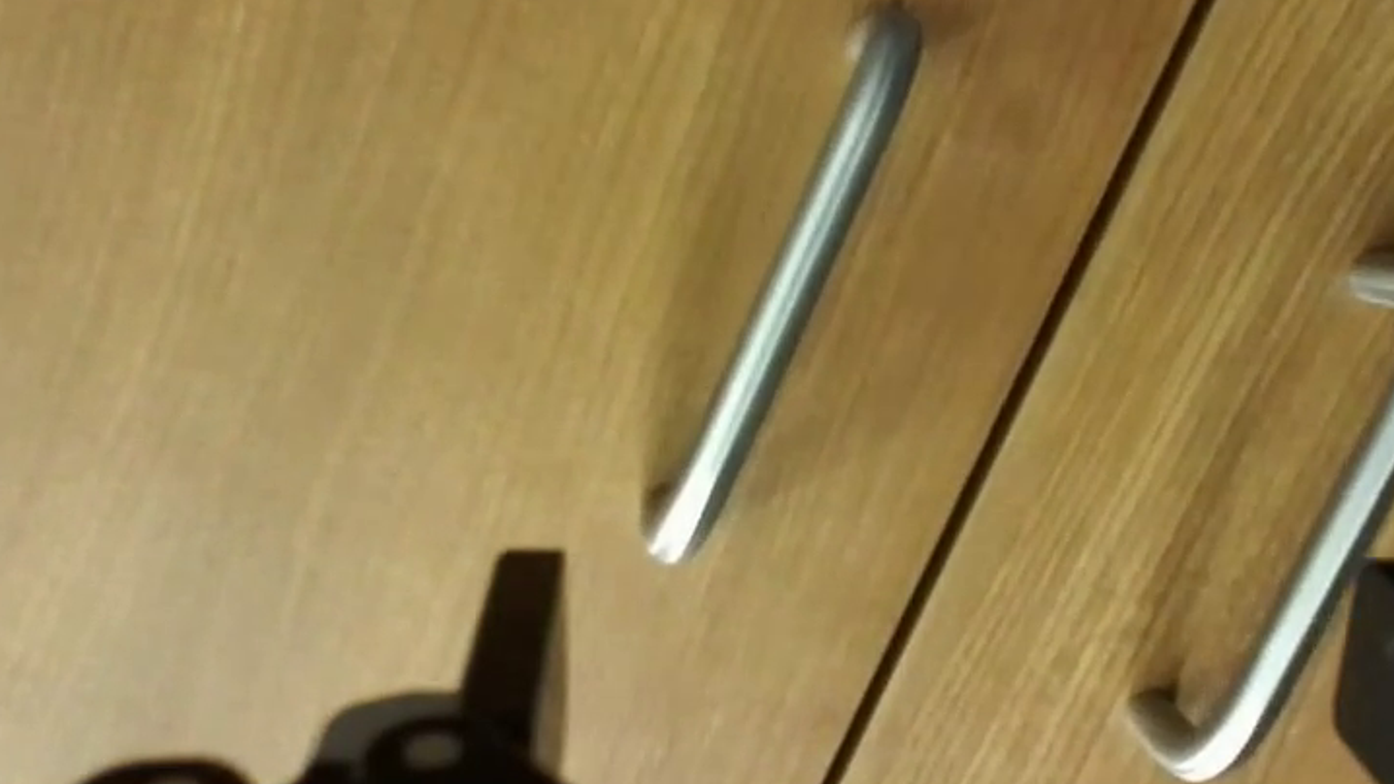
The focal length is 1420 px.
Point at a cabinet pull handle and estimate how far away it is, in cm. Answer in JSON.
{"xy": [787, 286], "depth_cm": 23.2}
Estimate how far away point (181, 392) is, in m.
0.261
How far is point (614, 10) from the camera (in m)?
0.254
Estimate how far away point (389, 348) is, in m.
0.262
